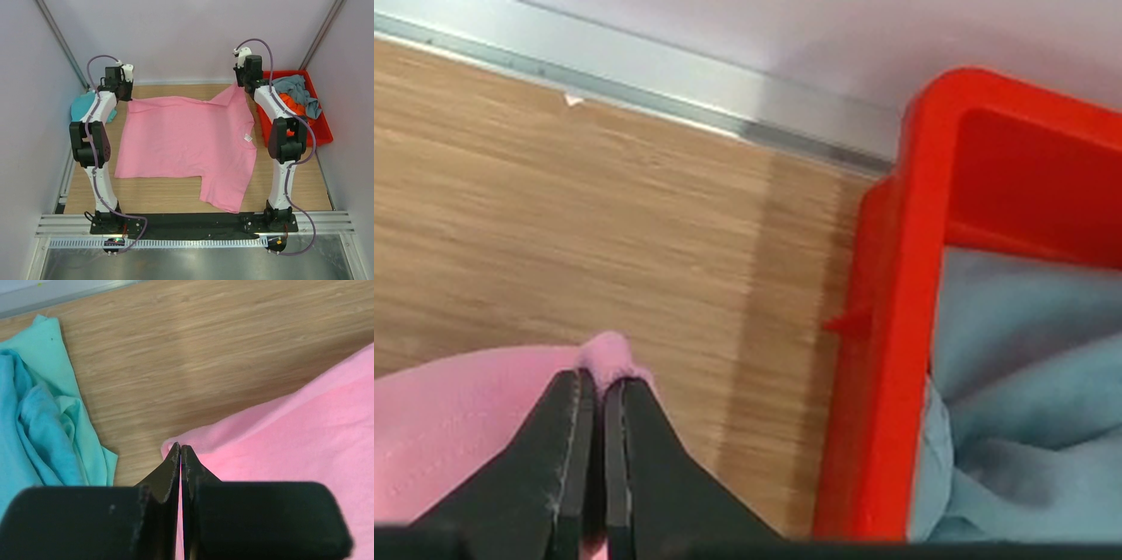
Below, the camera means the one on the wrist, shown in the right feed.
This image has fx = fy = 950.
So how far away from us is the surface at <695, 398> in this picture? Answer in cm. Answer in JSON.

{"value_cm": 32.9}

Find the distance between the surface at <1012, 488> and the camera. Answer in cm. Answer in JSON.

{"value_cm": 27.8}

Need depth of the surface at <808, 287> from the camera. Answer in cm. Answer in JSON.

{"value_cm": 35.2}

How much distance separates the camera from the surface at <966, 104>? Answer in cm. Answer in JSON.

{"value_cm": 29.7}

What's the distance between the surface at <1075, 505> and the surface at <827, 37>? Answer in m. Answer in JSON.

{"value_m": 0.180}

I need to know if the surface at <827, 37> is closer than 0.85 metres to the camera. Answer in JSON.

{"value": true}

